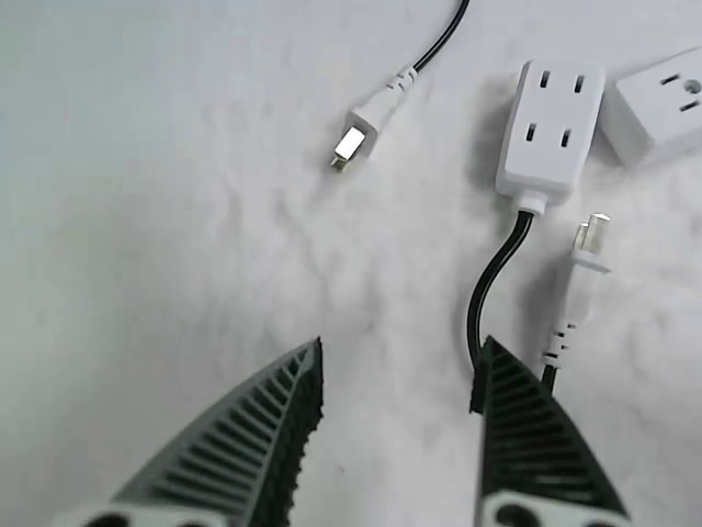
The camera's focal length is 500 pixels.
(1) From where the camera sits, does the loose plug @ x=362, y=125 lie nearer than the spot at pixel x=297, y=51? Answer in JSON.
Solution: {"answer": true}
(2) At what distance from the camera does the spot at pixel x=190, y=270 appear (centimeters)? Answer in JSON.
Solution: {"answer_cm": 17.8}
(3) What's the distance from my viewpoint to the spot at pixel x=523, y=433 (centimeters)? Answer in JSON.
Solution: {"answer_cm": 9.3}
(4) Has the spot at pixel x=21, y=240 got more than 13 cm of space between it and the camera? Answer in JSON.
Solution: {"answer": true}
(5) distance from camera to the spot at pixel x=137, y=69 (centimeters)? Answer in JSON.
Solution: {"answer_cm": 20.1}
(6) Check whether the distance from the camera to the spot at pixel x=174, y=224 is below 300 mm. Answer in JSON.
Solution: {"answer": true}
